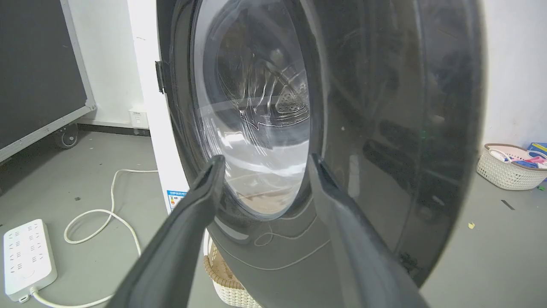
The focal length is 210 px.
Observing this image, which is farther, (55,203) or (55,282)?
(55,203)

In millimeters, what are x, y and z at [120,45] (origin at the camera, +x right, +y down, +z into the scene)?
(-687, -466, 921)

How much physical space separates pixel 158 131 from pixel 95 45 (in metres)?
0.799

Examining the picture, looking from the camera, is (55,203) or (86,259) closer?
(86,259)

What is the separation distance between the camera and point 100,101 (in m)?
1.047

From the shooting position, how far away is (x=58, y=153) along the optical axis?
94.5cm

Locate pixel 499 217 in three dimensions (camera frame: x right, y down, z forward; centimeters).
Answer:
(94.7, 28.7, 81.9)

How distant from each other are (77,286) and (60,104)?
785mm

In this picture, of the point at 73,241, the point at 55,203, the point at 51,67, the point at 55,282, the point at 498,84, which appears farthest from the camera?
the point at 498,84

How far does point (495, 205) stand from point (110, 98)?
1.892m

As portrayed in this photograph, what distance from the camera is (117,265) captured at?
1.769 ft

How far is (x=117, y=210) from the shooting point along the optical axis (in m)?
0.699

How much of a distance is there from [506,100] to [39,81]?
208.8cm

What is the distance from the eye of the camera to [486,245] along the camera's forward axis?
0.698 m

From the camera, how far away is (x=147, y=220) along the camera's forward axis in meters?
0.671

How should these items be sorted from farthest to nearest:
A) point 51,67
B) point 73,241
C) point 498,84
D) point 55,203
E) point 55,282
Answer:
point 498,84, point 51,67, point 55,203, point 73,241, point 55,282

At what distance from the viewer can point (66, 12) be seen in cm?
82.4

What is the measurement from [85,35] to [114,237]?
90.2 cm

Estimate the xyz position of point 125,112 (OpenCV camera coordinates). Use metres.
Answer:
(-0.771, -0.187, 1.081)

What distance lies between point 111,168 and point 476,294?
1350 mm

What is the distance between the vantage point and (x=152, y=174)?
87.0 cm

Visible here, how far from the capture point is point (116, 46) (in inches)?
36.24
